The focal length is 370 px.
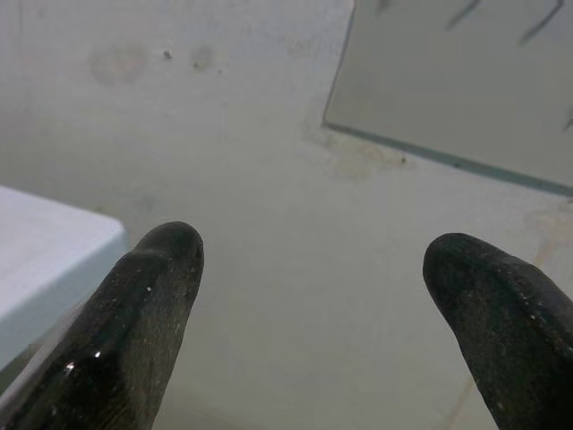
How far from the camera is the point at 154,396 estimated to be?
7.2 centimetres

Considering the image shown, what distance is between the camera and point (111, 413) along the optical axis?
0.190 ft

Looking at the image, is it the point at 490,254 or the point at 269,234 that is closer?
the point at 490,254

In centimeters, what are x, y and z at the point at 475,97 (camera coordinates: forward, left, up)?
(34.9, -17.9, 11.4)

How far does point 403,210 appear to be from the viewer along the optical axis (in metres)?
0.411

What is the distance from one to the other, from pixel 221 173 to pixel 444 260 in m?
0.374

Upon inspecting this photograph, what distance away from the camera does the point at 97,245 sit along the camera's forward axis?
0.320 meters

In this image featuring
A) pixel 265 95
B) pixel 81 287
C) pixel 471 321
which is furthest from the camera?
pixel 265 95

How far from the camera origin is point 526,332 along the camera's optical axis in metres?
0.065

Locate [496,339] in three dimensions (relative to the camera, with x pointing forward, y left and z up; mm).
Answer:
(73, -41, -25)

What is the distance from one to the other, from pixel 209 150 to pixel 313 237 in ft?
0.539

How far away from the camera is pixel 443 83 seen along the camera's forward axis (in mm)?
350

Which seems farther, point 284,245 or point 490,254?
point 284,245

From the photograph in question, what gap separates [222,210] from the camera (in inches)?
18.15

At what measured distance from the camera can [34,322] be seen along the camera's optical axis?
254 mm

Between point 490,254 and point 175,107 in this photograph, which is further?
point 175,107

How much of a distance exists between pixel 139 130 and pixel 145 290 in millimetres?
425

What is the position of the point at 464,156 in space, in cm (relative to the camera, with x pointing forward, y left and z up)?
(37.3, -17.9, 6.1)

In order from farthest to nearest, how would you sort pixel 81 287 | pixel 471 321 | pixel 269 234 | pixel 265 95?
pixel 269 234 → pixel 265 95 → pixel 81 287 → pixel 471 321

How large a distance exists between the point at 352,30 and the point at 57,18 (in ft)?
1.094

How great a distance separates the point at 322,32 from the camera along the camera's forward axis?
0.358 meters

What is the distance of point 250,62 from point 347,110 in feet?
0.380

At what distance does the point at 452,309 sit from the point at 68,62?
0.499 m
